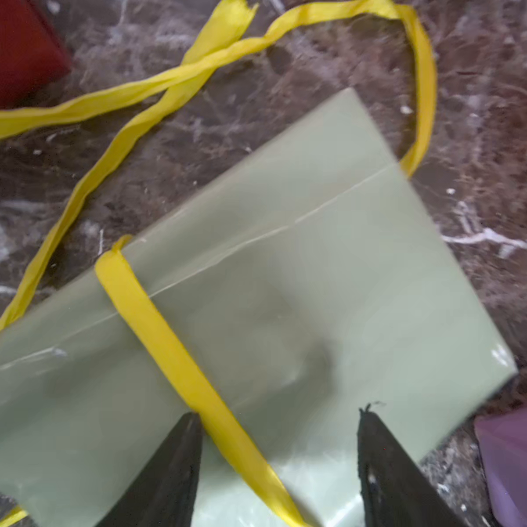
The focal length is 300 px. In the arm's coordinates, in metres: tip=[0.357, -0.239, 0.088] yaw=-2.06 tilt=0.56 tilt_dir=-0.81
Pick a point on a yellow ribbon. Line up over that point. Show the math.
Yellow ribbon: pixel (170, 337)
Spot straight below the gripper: (272, 417)
Offset right in the picture: about -0.035 m
Offset up in the picture: about 0.029 m
Picture right, in the arm's axes = (cos(yaw), sin(yaw)) = (cos(-2.06), sin(-2.06)) = (-0.470, -0.883)
Picture up, in the arm's axes = (-sin(yaw), cos(yaw)) = (0.883, -0.470)
Move = offset right * picture right + offset up * picture up = -0.035 * (-0.470, -0.883) + 0.029 * (0.883, -0.470) = (0.042, 0.017) m
Goal = tip + move = (0.357, -0.239) + (0.042, 0.017) = (0.399, -0.222) m
Length of the move = sqrt(0.042^2 + 0.017^2) = 0.045 m
Lined up to begin with (within 0.02 m)? 0.045 >= 0.02, so no
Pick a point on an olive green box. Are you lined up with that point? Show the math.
Olive green box: pixel (271, 274)
Spot straight below the gripper: (272, 417)
Offset right in the picture: about 0.000 m
Offset up in the picture: about 0.047 m
Picture right, in the arm's axes = (cos(yaw), sin(yaw)) = (cos(-2.06), sin(-2.06)) = (-0.470, -0.883)
Picture up, in the arm's axes = (-sin(yaw), cos(yaw)) = (0.883, -0.470)
Move = offset right * picture right + offset up * picture up = 0.000 * (-0.470, -0.883) + 0.047 * (0.883, -0.470) = (0.042, -0.022) m
Goal = tip + move = (0.357, -0.239) + (0.042, -0.022) = (0.399, -0.261) m
Length of the move = sqrt(0.042^2 + (-0.022)^2) = 0.047 m
Lined up (within 0.02 m)? 0.047 >= 0.02, so no
